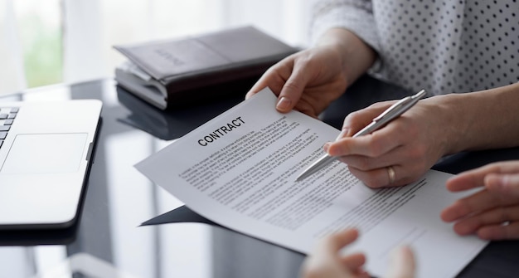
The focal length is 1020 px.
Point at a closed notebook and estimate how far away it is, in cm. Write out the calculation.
Position in the image: (197, 65)
Edges: (116, 80), (295, 48)
Span in pixels = sqrt((295 - 116)^2 + (80 - 48)^2) = 182 px
True span ≈ 19.7 cm
Depth = focal length * true span / span in pixels = 1020 * 19.7 / 182 = 110.4 cm
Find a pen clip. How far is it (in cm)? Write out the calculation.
Position in the image: (398, 105)
Edges: (374, 121), (424, 90)
Span in pixels = sqrt((424 - 374)^2 + (121 - 90)^2) = 59 px
True span ≈ 5.2 cm
Depth = focal length * true span / span in pixels = 1020 * 5.2 / 59 = 89.9 cm
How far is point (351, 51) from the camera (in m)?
1.131
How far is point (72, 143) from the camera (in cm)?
97.5
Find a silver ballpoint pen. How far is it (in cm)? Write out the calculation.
Position in the image: (367, 129)
Edges: (296, 179), (424, 91)
Span in pixels = sqrt((424 - 296)^2 + (179 - 91)^2) = 155 px
True span ≈ 13.7 cm
Depth = focal length * true span / span in pixels = 1020 * 13.7 / 155 = 90.2 cm
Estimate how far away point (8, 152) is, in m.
0.949
